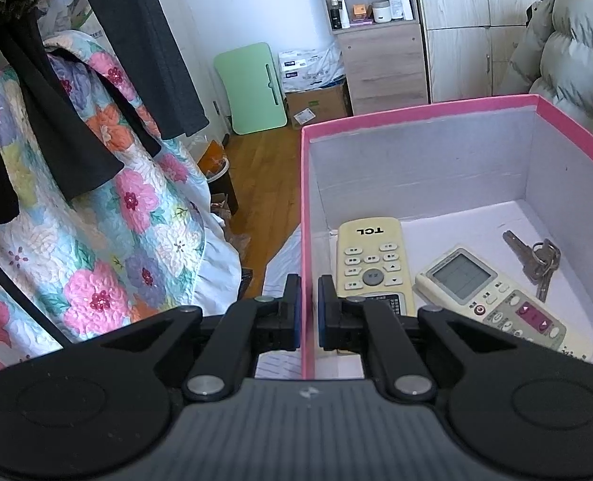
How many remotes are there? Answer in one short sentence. There are two remotes.
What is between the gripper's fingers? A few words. The box's pink-edged corner
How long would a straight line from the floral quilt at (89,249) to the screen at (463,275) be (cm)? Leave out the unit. 61.8
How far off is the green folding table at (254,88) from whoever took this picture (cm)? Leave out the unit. 215.0
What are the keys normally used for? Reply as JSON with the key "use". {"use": "opening locks"}
